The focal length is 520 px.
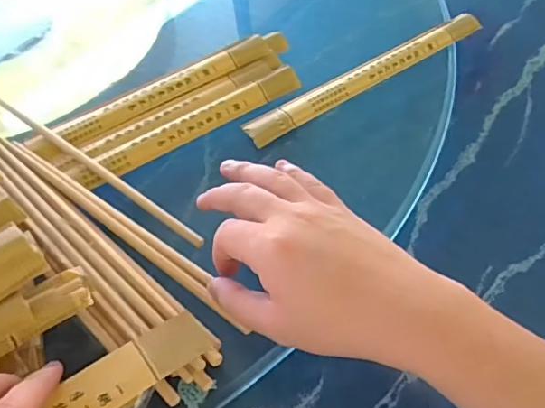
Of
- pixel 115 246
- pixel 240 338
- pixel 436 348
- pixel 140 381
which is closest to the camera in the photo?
pixel 436 348

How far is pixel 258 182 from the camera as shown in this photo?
1.100 feet

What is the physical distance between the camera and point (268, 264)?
0.286m

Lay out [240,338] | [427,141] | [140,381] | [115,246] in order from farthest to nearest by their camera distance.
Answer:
[427,141] → [115,246] → [240,338] → [140,381]

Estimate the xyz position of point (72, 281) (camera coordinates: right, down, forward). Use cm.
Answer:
(-11.9, 4.6, 32.1)

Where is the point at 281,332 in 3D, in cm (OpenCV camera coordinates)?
(0.5, 7.0, 28.9)

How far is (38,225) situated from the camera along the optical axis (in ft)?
1.231

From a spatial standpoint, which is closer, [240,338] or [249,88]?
[240,338]

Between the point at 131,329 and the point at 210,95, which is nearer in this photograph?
the point at 131,329

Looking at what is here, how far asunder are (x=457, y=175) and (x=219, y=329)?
246 mm

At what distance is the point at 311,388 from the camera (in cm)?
35.2

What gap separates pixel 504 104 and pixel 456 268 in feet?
0.624

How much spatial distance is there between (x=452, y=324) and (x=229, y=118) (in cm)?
26.3

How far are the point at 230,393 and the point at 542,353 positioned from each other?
0.180 meters

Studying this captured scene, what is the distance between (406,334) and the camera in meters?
0.272

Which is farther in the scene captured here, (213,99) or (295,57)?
(295,57)

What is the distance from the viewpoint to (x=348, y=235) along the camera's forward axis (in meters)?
0.290

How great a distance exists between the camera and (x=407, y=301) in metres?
0.270

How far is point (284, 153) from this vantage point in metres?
0.465

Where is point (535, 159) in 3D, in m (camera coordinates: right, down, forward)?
(0.234, -0.040, 0.453)

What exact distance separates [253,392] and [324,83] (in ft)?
0.885

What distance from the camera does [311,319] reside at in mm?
282

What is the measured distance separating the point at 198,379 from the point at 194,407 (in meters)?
0.018
